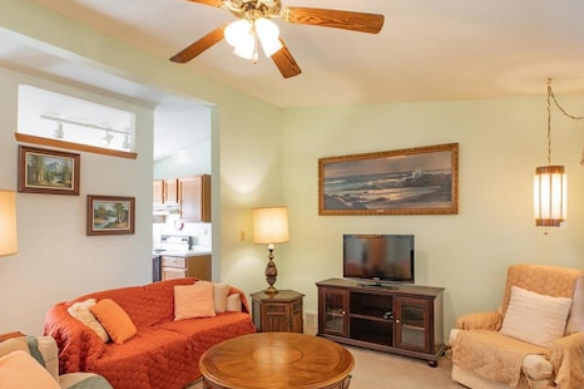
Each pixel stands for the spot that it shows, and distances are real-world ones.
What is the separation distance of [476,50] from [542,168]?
43.6 inches

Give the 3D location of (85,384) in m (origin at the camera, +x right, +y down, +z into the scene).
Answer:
(-1.17, 1.08, 1.95)

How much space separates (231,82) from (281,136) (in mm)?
1179

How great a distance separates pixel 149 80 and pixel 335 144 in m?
2.28

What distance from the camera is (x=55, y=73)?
3485mm

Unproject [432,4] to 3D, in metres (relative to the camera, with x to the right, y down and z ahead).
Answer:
(0.84, -1.13, 2.27)

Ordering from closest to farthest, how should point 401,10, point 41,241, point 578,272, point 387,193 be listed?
point 401,10
point 578,272
point 41,241
point 387,193

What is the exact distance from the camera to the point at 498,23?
2.41 metres

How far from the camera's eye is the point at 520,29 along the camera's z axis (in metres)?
2.45

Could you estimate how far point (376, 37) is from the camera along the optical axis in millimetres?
2699

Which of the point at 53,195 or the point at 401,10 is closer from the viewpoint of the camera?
the point at 401,10

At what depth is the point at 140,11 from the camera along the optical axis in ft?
8.45

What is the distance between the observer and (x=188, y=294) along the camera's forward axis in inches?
136

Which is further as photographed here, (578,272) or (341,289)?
(341,289)

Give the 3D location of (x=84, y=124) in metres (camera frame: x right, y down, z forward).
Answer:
(-2.50, -0.82, 4.34)

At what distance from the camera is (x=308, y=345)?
2551 millimetres

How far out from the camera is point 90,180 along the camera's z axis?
388 centimetres

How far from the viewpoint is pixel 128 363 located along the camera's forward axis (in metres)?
2.46

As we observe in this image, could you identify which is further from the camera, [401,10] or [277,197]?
[277,197]

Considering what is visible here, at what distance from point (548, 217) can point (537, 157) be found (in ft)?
2.66

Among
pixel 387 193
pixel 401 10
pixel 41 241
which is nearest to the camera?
pixel 401 10

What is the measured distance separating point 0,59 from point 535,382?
4881 millimetres

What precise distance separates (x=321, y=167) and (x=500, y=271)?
2.28 meters
